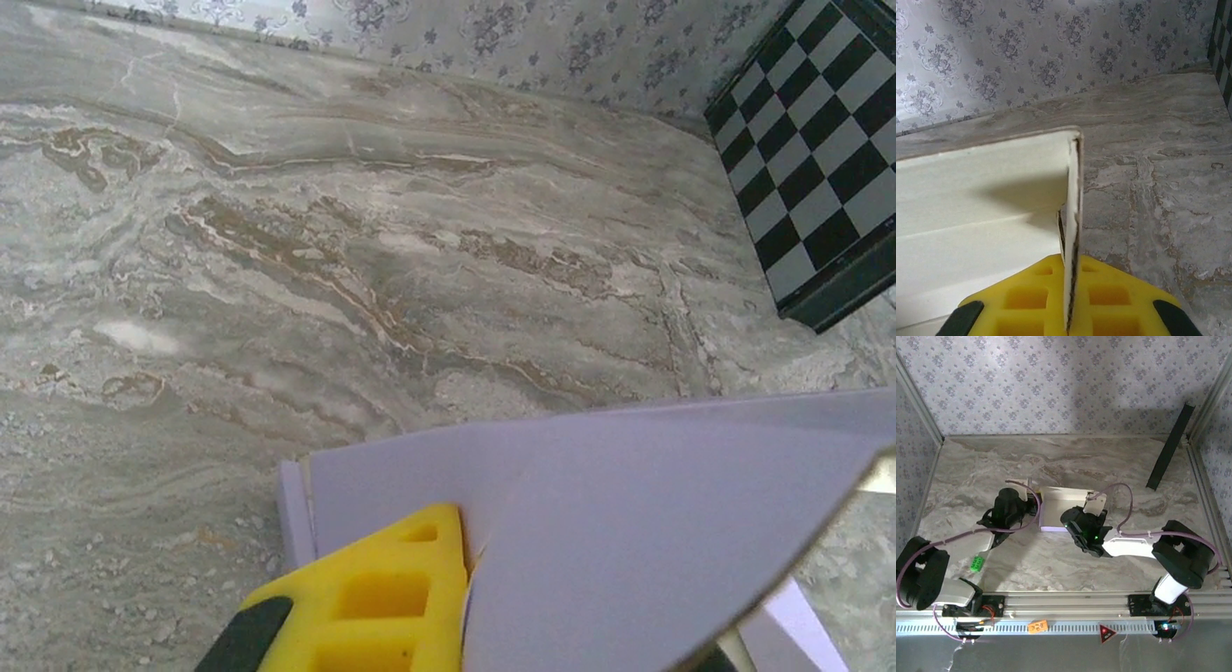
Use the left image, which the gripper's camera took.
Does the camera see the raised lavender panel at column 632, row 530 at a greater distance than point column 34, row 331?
Nope
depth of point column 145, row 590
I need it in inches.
About 7.2 inches
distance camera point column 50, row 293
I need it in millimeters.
About 231 millimeters
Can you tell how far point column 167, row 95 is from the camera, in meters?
About 0.333 meters
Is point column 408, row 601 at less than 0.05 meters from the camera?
Nope
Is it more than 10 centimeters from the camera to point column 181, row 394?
Yep
